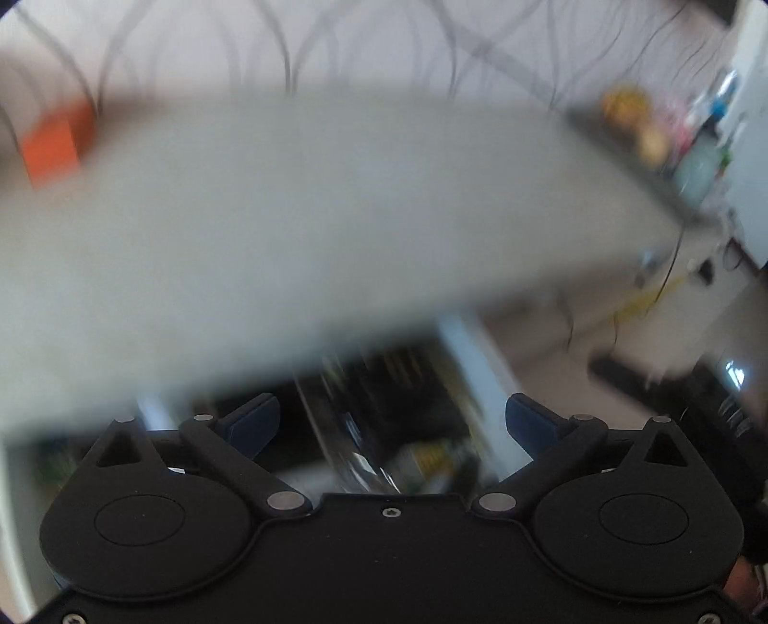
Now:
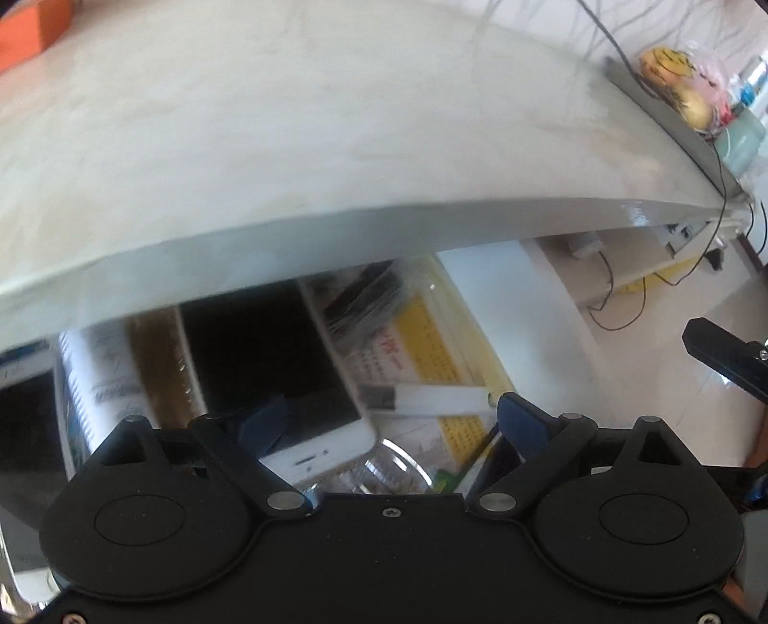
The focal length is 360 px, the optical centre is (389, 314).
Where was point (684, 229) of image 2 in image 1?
[650, 262]
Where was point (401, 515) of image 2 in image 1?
on the gripper
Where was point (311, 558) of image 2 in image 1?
on the gripper
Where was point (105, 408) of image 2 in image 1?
hidden
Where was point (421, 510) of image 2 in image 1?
on the gripper
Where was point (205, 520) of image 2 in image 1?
on the gripper
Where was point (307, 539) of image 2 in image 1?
on the gripper
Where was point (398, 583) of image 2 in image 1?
on the gripper
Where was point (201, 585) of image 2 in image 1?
on the gripper
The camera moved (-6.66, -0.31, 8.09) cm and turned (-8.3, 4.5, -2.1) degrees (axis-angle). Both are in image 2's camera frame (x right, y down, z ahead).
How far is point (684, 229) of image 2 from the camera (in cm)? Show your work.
Same point in image 1: (650, 262)
Lens distortion: too large to triangulate
Estimated depth ≈ 42.2 cm
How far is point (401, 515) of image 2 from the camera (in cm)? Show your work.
Same point in image 1: it moves with the camera, so can't triangulate
Estimated depth ≈ 5.9 cm
